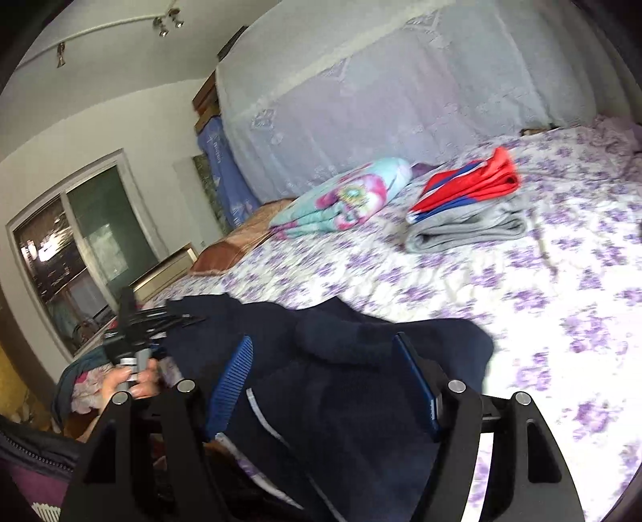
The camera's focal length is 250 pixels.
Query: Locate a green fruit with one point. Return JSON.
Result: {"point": null}
Query: So how far away from us is the point at <502, 234> in this picture? (in millimeters) A rough figure will do. Return JSON.
Result: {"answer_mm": 330}
Query: Where in the image can you see any folded clothes? Return JSON.
Result: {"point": [470, 209]}
Query: At which pixel can you see any blanket, and how far away, in millimeters? Return JSON.
Result: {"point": [349, 201], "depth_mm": 653}
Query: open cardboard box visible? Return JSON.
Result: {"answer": false}
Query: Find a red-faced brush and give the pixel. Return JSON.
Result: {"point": null}
